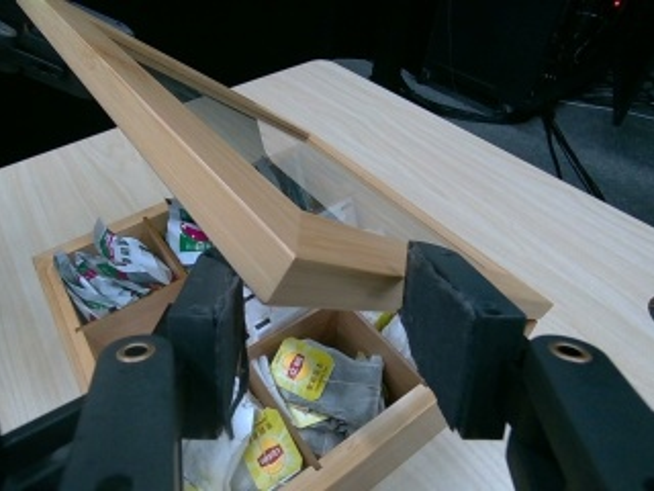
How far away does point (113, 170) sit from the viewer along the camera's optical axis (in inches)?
18.72

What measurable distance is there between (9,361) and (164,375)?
337 mm

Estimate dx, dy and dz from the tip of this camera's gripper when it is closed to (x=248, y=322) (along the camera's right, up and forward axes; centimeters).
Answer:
(-4.4, -3.6, 14.3)

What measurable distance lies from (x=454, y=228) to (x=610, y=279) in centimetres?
12.9

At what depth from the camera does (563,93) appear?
1777 millimetres

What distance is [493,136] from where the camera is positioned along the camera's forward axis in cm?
171.6

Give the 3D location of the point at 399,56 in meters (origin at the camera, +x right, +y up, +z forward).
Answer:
(0.265, 0.705, 1.682)

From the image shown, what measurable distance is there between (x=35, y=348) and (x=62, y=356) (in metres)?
0.025

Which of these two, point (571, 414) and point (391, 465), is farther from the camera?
point (391, 465)

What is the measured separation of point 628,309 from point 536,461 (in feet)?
1.189

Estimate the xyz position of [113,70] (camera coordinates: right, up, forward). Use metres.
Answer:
(-0.069, 0.056, 0.136)

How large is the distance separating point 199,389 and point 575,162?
5.798 ft

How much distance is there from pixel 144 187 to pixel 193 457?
31.6 centimetres

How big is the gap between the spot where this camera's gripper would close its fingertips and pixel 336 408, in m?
0.152

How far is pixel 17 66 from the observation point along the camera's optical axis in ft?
0.684

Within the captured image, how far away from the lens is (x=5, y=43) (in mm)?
200

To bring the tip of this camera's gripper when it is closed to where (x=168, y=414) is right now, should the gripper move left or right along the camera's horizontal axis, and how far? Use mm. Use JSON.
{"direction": "left", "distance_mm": 18}

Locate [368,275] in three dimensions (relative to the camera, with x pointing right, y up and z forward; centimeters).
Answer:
(0.9, -0.6, 9.8)

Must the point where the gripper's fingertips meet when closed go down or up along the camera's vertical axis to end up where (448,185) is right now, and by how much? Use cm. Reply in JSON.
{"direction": "up", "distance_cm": 7.1}

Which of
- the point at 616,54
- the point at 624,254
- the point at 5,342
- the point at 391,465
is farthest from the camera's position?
the point at 616,54

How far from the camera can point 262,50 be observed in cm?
144.0

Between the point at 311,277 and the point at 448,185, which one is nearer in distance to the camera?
the point at 311,277

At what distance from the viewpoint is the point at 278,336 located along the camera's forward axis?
0.251 m

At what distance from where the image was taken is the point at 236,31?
1.311m

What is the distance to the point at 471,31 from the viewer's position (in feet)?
5.345

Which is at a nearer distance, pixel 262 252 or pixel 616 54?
pixel 262 252

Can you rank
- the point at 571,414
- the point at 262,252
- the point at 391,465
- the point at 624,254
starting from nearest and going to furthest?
the point at 571,414 → the point at 262,252 → the point at 391,465 → the point at 624,254
